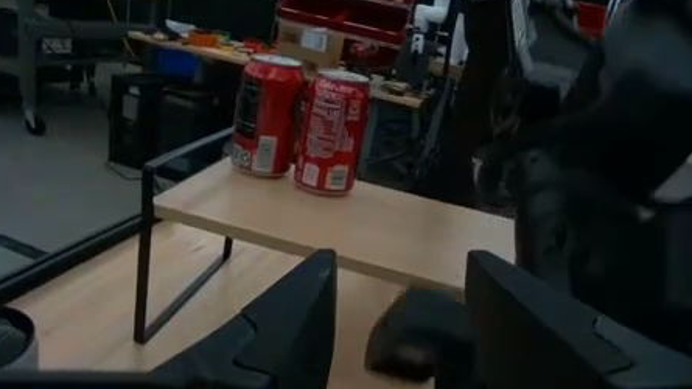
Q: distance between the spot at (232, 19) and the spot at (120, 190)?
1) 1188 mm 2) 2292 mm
2) 2292 mm
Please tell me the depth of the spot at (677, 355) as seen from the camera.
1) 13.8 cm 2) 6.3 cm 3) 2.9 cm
2) 6.3 cm
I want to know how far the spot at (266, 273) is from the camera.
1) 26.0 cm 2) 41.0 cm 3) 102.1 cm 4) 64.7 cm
4) 64.7 cm
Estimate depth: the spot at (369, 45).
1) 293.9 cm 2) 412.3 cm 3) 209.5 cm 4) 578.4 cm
1) 293.9 cm
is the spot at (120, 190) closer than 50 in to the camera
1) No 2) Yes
1) No
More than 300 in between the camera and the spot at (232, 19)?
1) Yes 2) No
2) No
